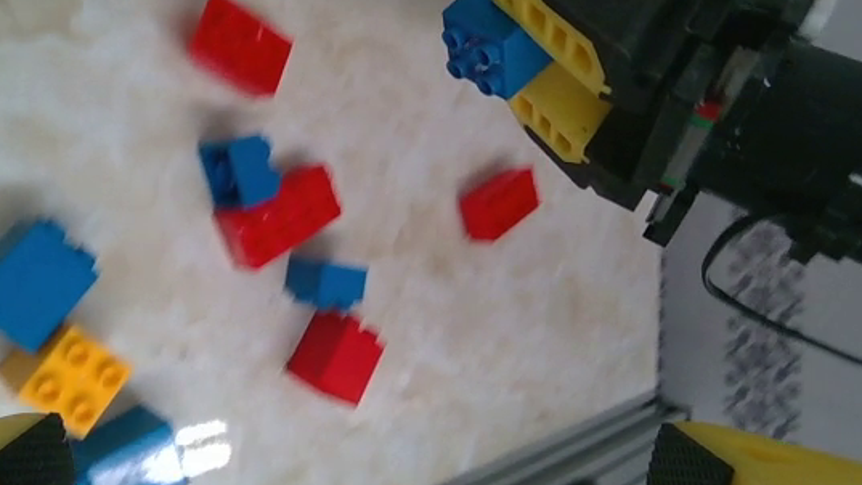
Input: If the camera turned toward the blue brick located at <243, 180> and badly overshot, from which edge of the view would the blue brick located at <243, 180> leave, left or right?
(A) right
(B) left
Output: (A) right
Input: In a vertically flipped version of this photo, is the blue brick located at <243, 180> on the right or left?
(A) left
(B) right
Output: (A) left
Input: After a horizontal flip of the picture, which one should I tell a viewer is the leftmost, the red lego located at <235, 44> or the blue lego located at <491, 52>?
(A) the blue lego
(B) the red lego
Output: (A) the blue lego
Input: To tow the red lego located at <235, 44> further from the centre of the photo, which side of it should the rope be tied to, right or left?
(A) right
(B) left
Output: (B) left
